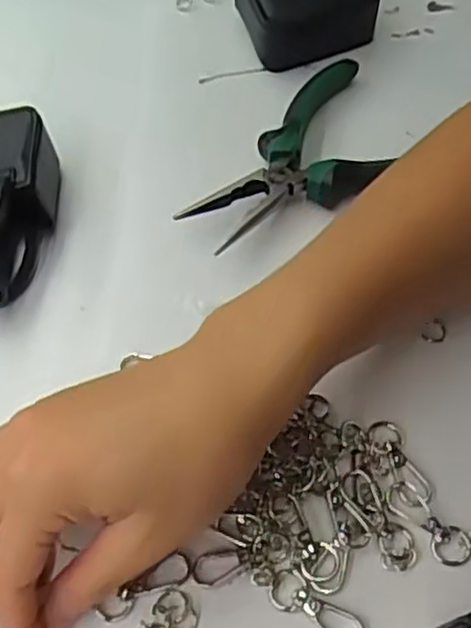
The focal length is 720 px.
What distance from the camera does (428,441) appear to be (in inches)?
12.08

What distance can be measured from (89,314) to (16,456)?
0.433 feet

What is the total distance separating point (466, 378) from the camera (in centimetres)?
32.3

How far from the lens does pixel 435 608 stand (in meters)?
0.27

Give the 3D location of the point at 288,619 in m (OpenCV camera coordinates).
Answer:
(0.020, 0.118, 0.268)

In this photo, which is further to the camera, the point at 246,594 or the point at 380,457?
the point at 380,457

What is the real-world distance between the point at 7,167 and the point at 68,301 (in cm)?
7.1

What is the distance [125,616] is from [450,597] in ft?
0.41

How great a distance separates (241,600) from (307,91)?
0.961ft

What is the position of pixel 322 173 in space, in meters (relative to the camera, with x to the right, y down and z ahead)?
(0.045, -0.071, 0.378)

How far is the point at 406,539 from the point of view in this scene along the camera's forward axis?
282 mm

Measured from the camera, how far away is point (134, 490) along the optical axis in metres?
0.23

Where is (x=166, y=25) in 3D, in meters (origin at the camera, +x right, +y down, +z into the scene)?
(-0.045, -0.188, 0.490)

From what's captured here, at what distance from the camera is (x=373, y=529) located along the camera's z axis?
0.28 metres

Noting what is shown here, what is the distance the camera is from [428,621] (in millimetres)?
266

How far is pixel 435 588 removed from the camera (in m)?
0.27

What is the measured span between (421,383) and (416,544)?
75mm

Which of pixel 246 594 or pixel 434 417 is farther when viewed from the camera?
pixel 434 417

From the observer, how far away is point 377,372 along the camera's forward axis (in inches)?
12.90

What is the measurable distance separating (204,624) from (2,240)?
206 mm
